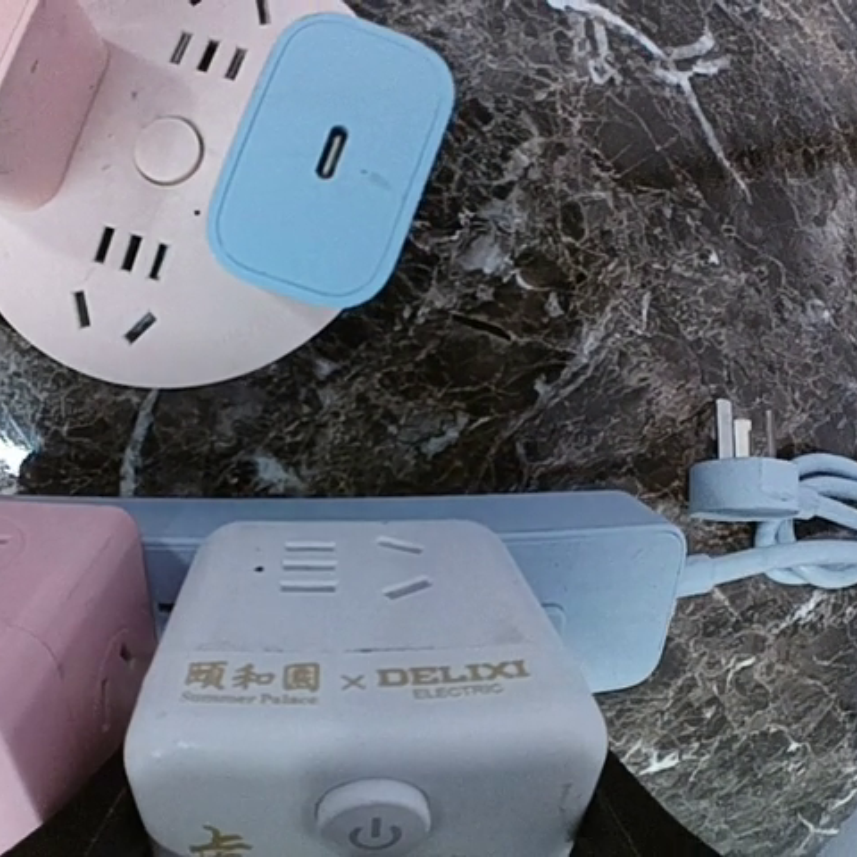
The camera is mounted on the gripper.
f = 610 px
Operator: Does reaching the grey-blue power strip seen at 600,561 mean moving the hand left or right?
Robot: right
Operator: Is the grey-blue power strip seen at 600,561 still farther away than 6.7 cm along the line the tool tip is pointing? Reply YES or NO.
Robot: NO.
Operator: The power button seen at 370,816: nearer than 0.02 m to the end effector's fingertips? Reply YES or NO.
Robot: NO.
